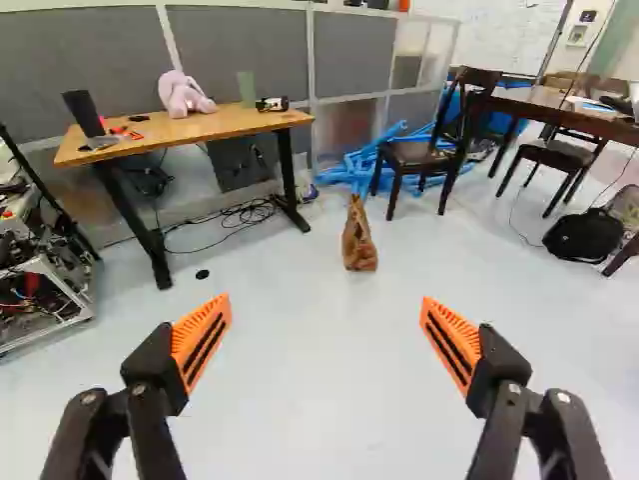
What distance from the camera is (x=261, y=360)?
990 millimetres

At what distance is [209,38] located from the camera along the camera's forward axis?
1295 mm

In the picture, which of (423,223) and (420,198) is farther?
(420,198)

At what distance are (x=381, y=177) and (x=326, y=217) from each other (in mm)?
643

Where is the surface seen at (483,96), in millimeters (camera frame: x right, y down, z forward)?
(875, -868, 1335)

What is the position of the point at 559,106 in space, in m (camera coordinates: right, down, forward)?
(1.197, -0.744, 1.199)

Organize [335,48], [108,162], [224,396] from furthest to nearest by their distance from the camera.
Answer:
[335,48] → [108,162] → [224,396]

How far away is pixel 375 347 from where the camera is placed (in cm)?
103.6

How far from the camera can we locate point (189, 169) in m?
1.58

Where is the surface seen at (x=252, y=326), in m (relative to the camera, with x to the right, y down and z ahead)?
(-0.360, 0.358, 1.110)

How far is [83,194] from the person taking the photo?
4.450 ft

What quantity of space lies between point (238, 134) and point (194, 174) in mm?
765

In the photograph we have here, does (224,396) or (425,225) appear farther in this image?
(425,225)

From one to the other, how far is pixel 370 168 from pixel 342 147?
0.36 meters

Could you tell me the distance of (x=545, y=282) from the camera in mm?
1320

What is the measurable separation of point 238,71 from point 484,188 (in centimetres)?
218.5

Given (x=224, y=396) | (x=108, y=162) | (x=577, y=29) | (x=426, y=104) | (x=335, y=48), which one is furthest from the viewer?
(x=577, y=29)

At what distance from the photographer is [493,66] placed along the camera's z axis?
365.7 cm

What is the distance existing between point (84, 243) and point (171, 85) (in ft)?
3.17

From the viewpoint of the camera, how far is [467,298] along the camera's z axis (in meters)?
1.24

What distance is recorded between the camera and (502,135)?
2745mm

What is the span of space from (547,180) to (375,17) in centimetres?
219.3

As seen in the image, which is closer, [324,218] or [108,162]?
[108,162]
